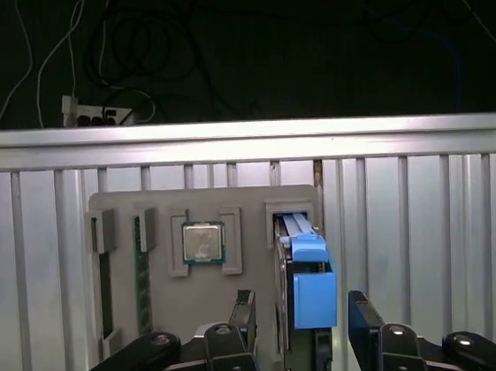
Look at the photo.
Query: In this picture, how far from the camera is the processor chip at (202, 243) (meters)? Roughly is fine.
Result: 0.30 meters
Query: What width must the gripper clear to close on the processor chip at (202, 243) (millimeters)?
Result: 36 millimeters
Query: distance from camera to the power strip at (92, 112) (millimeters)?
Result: 1109 millimeters
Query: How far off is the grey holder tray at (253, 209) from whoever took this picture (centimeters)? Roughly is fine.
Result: 31 centimeters
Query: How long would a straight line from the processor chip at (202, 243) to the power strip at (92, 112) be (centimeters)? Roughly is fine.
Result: 100 centimeters
